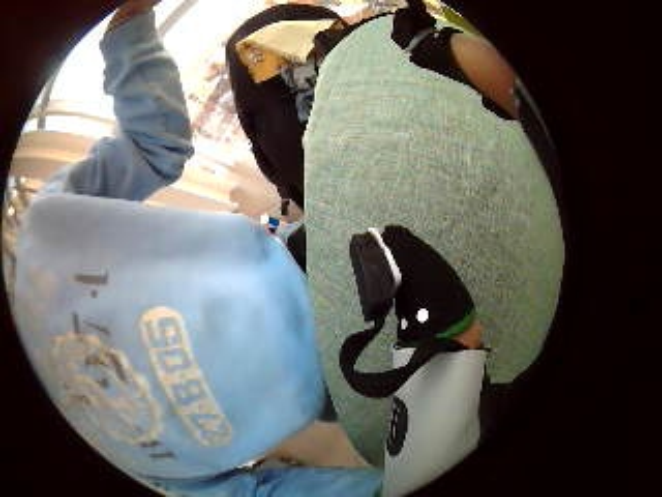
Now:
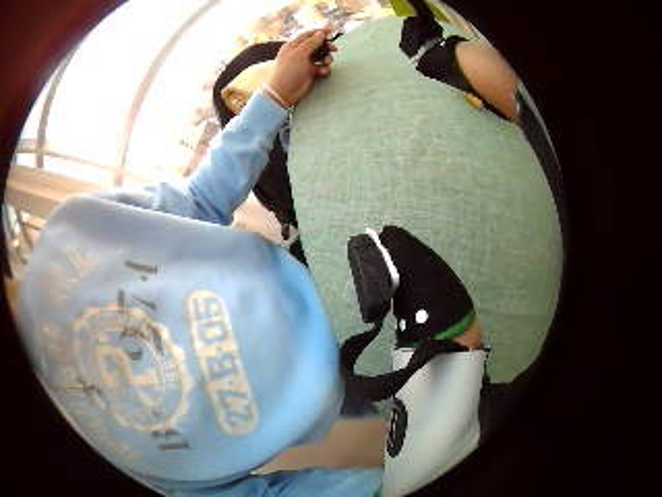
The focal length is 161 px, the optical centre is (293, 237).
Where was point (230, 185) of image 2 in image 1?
moved
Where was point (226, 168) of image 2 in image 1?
moved
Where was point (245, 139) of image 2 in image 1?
moved
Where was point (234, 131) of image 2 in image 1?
moved
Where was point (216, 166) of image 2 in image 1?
moved
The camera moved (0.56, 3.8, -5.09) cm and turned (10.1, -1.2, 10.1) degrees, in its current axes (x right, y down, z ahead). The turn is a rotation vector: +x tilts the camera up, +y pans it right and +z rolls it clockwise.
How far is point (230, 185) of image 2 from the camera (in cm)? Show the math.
Same point in image 1: it moved, so can't triangulate
Depth ≈ 28.2 cm
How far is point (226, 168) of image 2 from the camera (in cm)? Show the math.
Same point in image 1: it moved, so can't triangulate
Depth ≈ 26.4 cm
